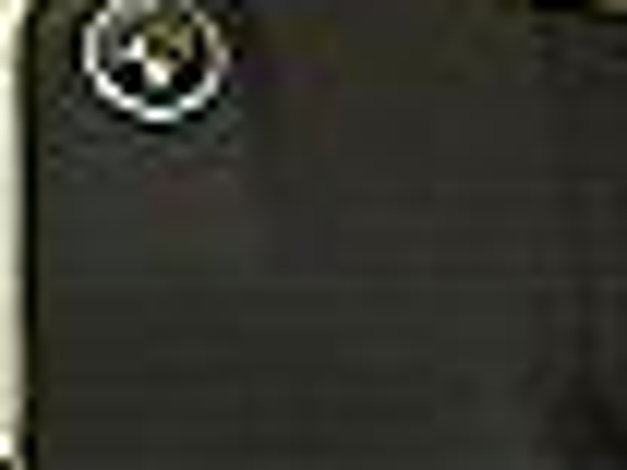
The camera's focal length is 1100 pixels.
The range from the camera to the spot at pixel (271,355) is 17.8 inches.
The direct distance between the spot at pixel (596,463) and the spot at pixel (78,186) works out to 9.2 inches.
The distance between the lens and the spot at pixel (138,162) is 18.7 inches.
